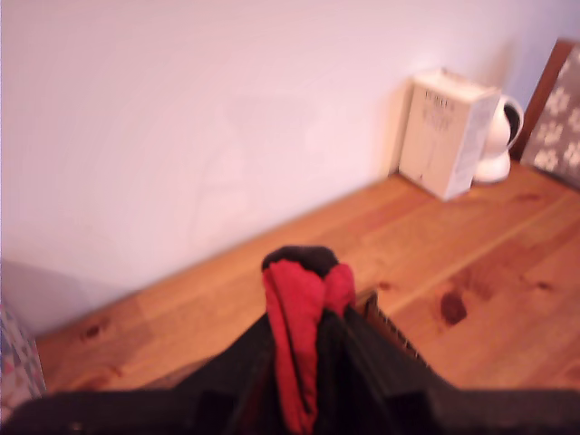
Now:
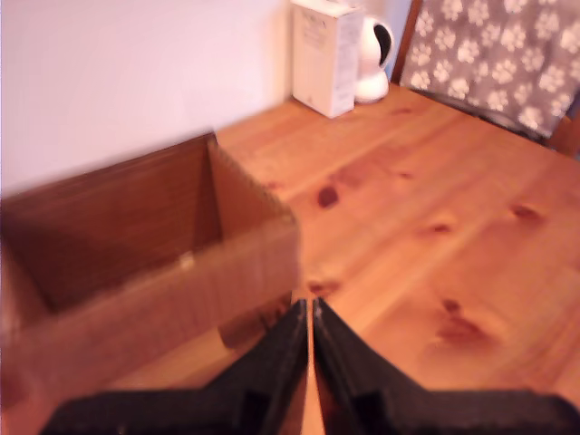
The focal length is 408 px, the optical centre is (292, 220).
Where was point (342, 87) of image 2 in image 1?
[462, 169]
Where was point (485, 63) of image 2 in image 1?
out of view
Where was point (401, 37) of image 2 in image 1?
[525, 111]
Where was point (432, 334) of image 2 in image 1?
out of view
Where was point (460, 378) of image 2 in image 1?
out of view
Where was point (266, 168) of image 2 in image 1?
[376, 261]
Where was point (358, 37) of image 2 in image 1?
[488, 120]
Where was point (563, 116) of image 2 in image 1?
out of view
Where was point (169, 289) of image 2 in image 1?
out of view
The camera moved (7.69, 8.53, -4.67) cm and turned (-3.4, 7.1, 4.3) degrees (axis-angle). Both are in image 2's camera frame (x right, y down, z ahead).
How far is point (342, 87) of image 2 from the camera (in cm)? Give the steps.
Match in image 1: (462, 169)
Lens distortion: small
With the camera's turn undone = (462, 169) rotated by (3.4, -7.1, -4.3) degrees = (402, 136)
Parallax in x = 402 - 342 = 60 px
Pixels from centre = 402 - 292 = 110 px
Depth = (focal length * move right - pixels from centre * move ahead) / parallax = (408 * 7.69 - 110 * (-4.67)) / 60 = (3137.52 - (-513.7)) / 60 = 3651.22 / 60 = 60.9 cm
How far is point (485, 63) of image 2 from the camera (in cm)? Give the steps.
Match in image 1: out of view, so can't triangulate
Estimated depth ~ 62.5 cm
